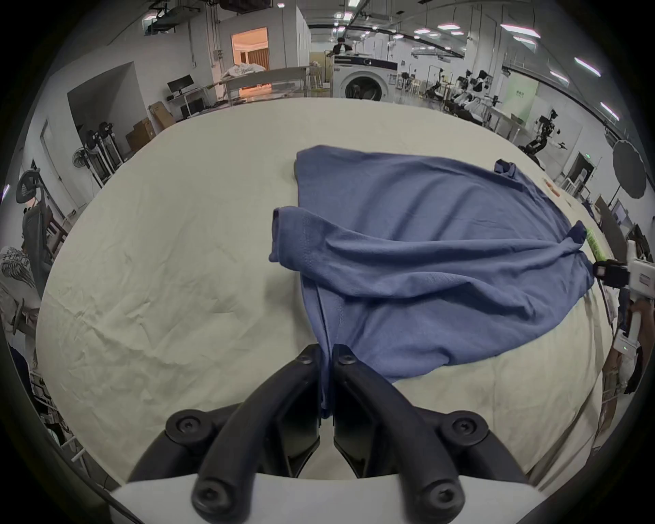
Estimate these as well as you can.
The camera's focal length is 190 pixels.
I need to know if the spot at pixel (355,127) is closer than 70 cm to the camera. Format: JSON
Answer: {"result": true}
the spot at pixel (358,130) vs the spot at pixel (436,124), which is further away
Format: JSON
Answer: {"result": "spot at pixel (436,124)"}
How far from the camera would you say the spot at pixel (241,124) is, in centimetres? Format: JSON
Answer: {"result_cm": 43.2}
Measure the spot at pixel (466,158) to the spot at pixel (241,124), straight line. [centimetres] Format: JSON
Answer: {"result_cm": 61.6}
